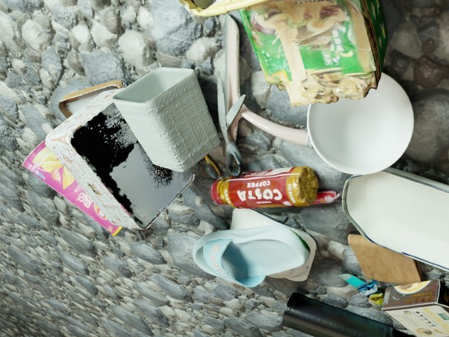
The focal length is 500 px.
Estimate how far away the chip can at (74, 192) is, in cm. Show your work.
Opposite edges: (34, 148), (113, 235)
Real size parallel to the image plane ≈ 22.5 cm
Apparent size = √((113 - 34)² + (235 - 148)²) = 118 px
Depth = focal length · real size / apparent size = 500 · 22.5 / 118 = 95.3 cm
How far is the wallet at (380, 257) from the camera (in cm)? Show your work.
Opposite edges: (348, 244), (421, 278)
Real size parallel to the image plane ≈ 12.8 cm
Apparent size = √((421 - 348)² + (278 - 244)²) = 81 px
Depth = focal length · real size / apparent size = 500 · 12.8 / 81 = 79.0 cm
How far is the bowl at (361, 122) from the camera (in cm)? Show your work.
Opposite edges: (312, 147), (411, 103)
Real size parallel to the image plane ≈ 12.5 cm
Apparent size = √((411 - 312)² + (147 - 103)²) = 108 px
Depth = focal length · real size / apparent size = 500 · 12.5 / 108 = 57.9 cm
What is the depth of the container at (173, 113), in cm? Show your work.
Opposite edges: (146, 74), (199, 160)
Real size parallel to the image plane ≈ 13.8 cm
Apparent size = √((199 - 146)² + (160 - 74)²) = 101 px
Depth = focal length · real size / apparent size = 500 · 13.8 / 101 = 68.3 cm
